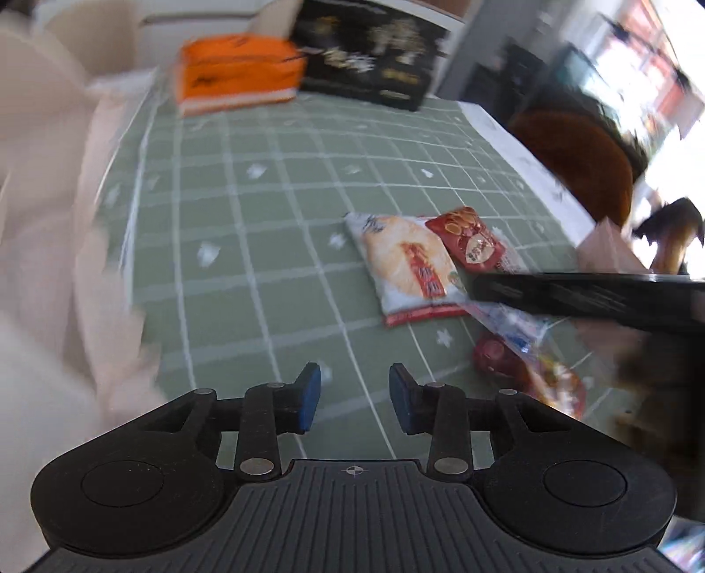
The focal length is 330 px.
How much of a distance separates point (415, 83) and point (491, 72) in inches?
75.30

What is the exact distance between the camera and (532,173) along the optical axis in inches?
19.82

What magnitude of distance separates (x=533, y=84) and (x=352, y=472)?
8.327 feet

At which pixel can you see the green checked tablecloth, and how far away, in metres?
[263,247], 0.236 metres

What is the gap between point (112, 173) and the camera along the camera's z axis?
0.757 feet

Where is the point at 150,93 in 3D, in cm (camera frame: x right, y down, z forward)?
(-27.2, -26.6, 32.1)

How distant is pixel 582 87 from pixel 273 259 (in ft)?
8.324

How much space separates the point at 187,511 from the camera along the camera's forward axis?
0.044 metres

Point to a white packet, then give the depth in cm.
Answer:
(407, 265), 23.7 cm

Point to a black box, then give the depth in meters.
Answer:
(373, 52), 0.391 meters

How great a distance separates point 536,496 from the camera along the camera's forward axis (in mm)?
47

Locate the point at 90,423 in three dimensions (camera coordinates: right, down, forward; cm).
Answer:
(-14.4, 7.3, 12.7)

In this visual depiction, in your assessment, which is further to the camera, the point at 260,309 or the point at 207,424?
the point at 260,309

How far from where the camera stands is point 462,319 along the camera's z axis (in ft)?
0.837

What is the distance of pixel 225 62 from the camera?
281 millimetres

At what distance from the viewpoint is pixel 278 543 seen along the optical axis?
41mm

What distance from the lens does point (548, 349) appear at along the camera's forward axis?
10.65 inches

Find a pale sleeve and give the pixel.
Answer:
(43, 220)

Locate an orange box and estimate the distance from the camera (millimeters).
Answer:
[237,74], 302 millimeters

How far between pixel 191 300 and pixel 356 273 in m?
0.120

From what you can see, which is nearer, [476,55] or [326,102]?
[326,102]

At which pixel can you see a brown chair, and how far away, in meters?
[573, 155], 0.832 meters

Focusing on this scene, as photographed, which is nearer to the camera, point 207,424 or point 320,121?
point 207,424
